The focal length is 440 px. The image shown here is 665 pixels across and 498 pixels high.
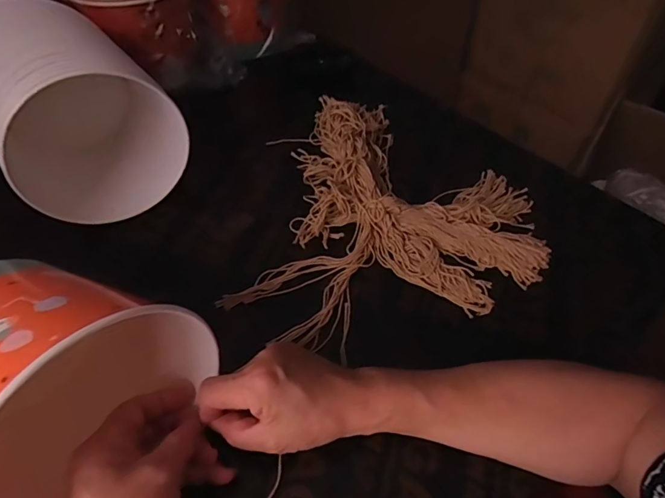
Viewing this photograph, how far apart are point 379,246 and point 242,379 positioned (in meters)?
0.219

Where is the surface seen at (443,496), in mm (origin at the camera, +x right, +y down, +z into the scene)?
(83, 184, 323)

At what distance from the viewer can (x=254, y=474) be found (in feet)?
1.106

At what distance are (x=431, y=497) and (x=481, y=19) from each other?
1.387m

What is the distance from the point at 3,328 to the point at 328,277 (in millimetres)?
263

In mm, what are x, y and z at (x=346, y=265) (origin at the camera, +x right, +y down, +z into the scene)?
(15, 17, 457)

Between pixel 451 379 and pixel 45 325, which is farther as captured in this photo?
pixel 451 379

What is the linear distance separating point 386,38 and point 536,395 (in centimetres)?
156.5

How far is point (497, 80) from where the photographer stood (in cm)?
136.0

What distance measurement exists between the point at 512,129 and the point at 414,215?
1.123 metres

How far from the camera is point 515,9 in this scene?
47.09 inches

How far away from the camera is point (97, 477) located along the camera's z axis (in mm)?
270

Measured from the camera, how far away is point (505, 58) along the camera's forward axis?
128.7 cm

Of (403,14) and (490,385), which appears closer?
(490,385)

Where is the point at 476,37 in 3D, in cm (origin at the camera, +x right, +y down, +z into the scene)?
(45.3, -66.6, 135.8)

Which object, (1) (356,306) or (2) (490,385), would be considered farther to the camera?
(1) (356,306)

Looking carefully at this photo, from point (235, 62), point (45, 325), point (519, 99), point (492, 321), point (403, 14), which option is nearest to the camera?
point (45, 325)

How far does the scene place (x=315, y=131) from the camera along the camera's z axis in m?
0.603

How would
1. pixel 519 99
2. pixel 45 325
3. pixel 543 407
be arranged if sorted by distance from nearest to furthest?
pixel 45 325
pixel 543 407
pixel 519 99

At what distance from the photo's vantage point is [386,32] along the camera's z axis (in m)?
1.589

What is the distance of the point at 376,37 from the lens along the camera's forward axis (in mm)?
1619

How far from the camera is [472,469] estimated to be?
1.093ft

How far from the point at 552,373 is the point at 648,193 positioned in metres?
0.396
